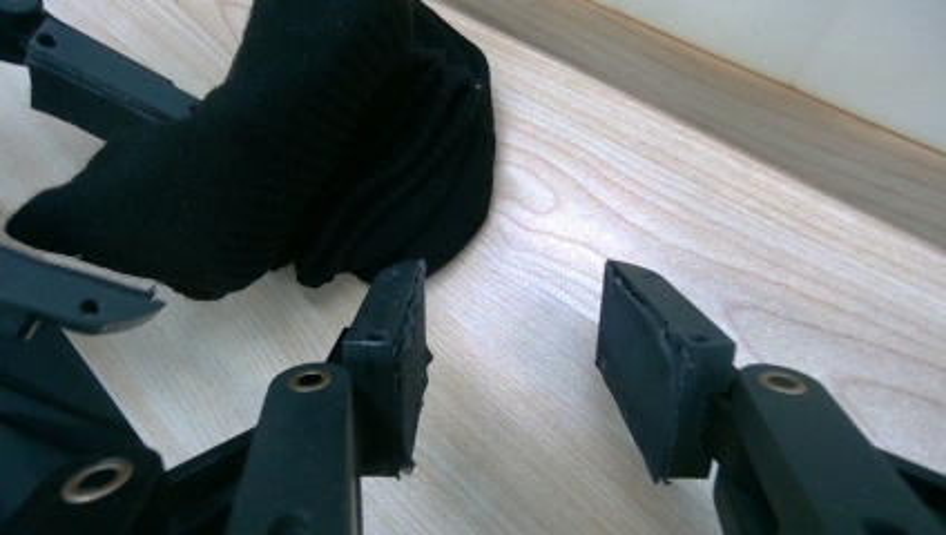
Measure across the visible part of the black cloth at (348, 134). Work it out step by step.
True size ~ 10.4 cm
Edge pixels: (87, 168), (492, 116)
Apparent size = sqrt((492 - 87)**2 + (168 - 116)**2) = 408 px
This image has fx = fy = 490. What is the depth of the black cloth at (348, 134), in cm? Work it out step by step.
Depth = focal length * true size / apparent size = 490 * 10.4 / 408 = 12.5 cm
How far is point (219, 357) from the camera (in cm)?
14.8
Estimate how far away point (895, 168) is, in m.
0.128
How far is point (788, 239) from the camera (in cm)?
12.7
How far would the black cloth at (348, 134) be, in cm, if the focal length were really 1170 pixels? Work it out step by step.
Depth = focal length * true size / apparent size = 1170 * 10.4 / 408 = 29.8 cm
